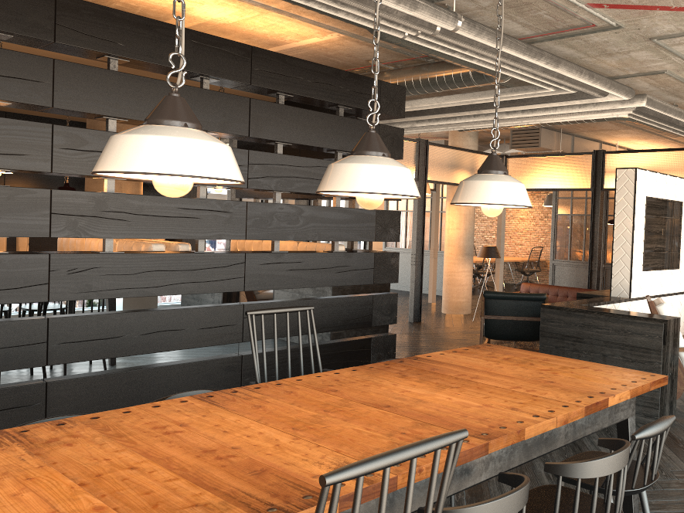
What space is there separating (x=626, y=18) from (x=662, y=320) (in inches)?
91.1

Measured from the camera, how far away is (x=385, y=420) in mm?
2255

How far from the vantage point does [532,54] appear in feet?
14.6

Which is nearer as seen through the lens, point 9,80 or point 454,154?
point 9,80

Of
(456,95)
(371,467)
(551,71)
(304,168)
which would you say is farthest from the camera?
(456,95)

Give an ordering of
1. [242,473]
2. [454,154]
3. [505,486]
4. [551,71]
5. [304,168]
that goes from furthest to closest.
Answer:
[454,154] > [304,168] > [551,71] > [505,486] > [242,473]

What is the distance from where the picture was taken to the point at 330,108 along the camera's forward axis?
234 inches

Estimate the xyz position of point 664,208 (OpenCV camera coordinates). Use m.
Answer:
(3.30, -0.51, 6.14)

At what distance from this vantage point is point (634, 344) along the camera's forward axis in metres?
4.56

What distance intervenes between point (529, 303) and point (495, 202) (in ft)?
14.3

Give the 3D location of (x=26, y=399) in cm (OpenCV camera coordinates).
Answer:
(-176, 84, 453)

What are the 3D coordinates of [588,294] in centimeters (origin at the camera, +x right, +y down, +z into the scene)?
(244, 40, 618)

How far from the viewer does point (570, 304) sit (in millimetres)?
5296

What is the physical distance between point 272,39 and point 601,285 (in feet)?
22.6

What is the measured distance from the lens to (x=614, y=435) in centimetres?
429

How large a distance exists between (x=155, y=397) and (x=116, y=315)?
631mm

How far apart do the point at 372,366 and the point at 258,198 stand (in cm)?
467

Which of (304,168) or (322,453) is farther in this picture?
(304,168)

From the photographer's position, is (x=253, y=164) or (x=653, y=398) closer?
(x=653, y=398)

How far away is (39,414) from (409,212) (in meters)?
10.5

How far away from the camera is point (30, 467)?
6.53 feet

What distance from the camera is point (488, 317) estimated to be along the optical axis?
6780mm

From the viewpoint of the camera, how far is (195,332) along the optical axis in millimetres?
5087
